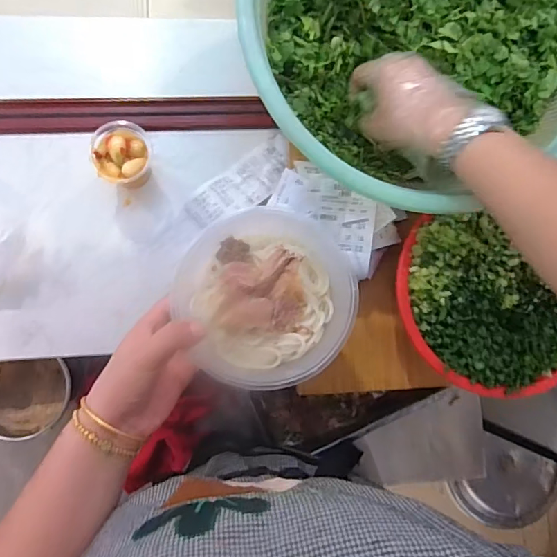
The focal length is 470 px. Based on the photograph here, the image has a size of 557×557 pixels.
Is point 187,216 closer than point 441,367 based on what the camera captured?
No

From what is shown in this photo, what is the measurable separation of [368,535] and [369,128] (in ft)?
1.132

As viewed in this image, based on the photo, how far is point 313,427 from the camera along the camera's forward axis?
637mm

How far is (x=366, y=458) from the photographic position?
0.659 meters

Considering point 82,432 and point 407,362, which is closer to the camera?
point 82,432

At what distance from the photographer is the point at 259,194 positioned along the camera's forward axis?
529 millimetres

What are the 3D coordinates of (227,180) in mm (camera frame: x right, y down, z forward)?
(-58, -112, 531)

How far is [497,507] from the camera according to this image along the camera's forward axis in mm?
1115

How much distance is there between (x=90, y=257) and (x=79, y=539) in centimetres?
28.5

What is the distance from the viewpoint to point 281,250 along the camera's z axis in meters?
0.400

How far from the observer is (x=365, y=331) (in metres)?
0.515

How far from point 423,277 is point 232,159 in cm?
25.5

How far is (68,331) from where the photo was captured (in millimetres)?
513

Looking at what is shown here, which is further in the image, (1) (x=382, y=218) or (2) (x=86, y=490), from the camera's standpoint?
(1) (x=382, y=218)

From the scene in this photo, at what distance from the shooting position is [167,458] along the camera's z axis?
607mm

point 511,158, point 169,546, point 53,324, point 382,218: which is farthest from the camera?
point 53,324

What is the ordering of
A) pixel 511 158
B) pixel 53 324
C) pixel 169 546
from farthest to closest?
1. pixel 53 324
2. pixel 511 158
3. pixel 169 546

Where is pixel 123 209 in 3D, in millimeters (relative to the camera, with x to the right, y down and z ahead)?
(-177, -80, 526)

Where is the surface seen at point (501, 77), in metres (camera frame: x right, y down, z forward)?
(0.224, -0.203, 0.470)

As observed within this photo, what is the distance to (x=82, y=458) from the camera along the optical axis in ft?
1.155

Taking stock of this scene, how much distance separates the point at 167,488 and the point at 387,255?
1.014 feet

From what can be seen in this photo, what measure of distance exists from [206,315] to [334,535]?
7.69 inches

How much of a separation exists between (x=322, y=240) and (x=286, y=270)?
0.244 ft
